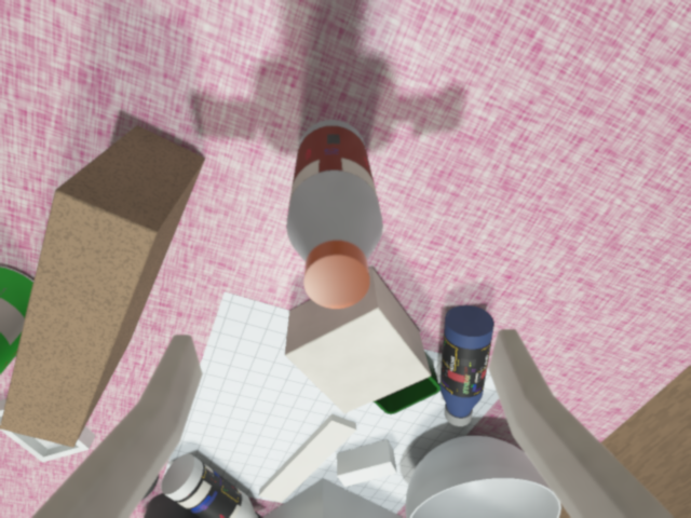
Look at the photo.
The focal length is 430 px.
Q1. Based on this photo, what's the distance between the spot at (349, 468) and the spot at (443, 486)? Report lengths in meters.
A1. approximately 0.12 m

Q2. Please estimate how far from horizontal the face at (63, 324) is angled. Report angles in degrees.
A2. approximately 0 degrees

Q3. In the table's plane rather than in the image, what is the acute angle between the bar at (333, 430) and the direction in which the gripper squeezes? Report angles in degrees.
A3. approximately 56 degrees

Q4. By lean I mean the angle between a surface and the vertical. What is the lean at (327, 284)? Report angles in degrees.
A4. approximately 90 degrees

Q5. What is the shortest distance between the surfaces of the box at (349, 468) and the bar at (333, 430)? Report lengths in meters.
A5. approximately 0.01 m

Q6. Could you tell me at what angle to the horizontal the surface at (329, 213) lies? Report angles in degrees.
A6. approximately 68 degrees

